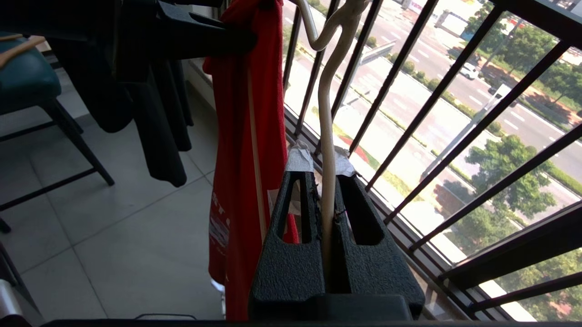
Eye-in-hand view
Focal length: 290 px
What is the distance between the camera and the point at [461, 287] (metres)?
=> Roughly 1.006 m.
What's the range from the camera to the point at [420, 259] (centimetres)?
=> Roughly 105.7 cm.
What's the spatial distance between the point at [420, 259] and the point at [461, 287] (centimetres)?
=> Roughly 15.5 cm.
